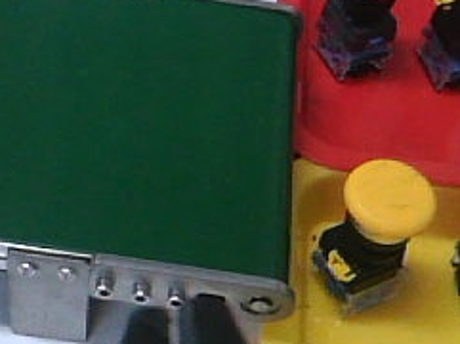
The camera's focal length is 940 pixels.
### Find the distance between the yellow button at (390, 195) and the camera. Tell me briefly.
38.4 centimeters from the camera.

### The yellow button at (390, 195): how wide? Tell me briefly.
3.6 centimeters or so.

